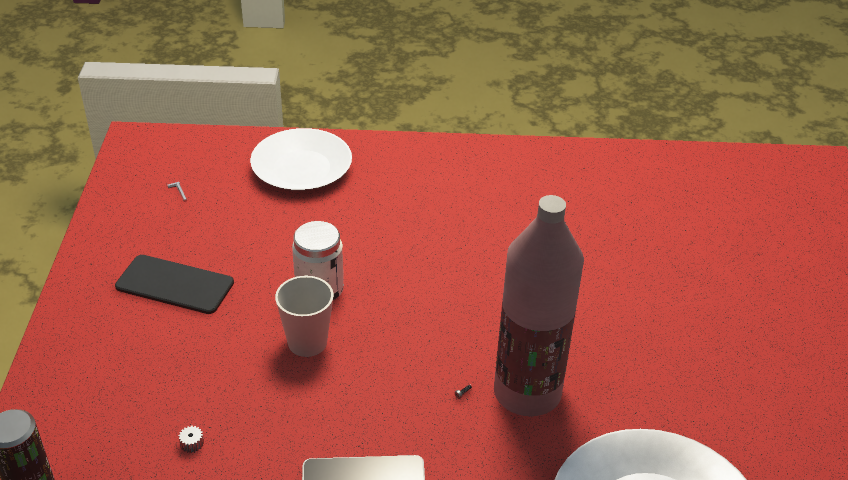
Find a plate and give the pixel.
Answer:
(301,158)

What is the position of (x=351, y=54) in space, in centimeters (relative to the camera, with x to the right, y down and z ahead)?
(-24.1, -61.6, 360.9)

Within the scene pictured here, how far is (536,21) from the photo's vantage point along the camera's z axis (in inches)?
149.57

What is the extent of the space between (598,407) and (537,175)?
477 millimetres

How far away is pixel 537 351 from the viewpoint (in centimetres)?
128.9

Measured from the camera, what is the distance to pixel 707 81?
3539mm

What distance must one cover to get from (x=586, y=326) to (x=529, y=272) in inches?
11.91

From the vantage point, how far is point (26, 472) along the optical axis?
1.19 meters

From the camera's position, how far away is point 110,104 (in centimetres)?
257.1

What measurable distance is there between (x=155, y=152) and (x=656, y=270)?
2.670 ft

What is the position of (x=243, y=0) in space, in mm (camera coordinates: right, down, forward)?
(-606, -804, 3651)

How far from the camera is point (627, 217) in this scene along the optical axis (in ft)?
5.46

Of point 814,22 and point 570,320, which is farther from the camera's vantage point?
point 814,22

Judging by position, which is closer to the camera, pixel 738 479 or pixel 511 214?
pixel 738 479

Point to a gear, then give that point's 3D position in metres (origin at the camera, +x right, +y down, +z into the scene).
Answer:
(191, 439), at (-0.280, 0.240, 1.309)

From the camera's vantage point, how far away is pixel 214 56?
3580 millimetres

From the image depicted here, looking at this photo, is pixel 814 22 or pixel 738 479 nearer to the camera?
pixel 738 479

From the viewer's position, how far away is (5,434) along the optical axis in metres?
1.16

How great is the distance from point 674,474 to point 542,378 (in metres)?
0.19
